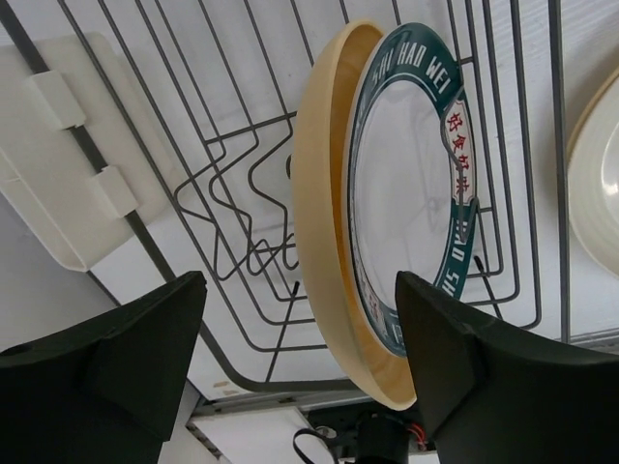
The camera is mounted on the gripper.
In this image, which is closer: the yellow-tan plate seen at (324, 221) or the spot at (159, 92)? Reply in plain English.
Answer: Of the two, the yellow-tan plate seen at (324, 221) and the spot at (159, 92), the one nearest the camera is the yellow-tan plate seen at (324, 221).
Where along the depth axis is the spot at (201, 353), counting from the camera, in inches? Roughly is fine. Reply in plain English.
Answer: The camera is separated from the spot at (201, 353) by 20 in.
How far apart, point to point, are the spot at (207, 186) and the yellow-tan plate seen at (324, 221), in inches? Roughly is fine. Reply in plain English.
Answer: The distance of the spot at (207, 186) from the yellow-tan plate seen at (324, 221) is about 10 in.
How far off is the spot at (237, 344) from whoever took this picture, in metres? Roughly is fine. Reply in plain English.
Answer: The spot at (237, 344) has a depth from the camera of 0.47 m.
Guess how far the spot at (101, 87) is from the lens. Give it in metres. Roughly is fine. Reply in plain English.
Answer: Looking through the camera, the spot at (101, 87) is about 0.25 m away.
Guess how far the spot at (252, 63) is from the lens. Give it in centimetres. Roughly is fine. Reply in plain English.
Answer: Seen from the camera, the spot at (252, 63) lies at a depth of 28 cm.
